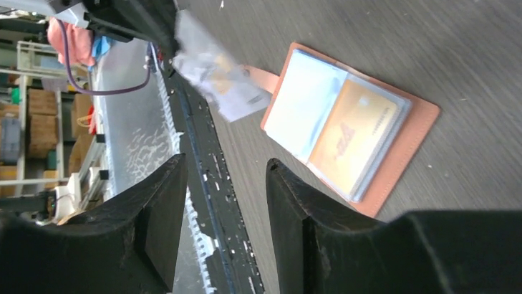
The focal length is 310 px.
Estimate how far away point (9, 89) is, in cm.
394.9
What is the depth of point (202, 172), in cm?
47.1
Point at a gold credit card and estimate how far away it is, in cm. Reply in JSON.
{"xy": [363, 111], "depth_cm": 25.2}
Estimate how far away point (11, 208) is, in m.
0.996
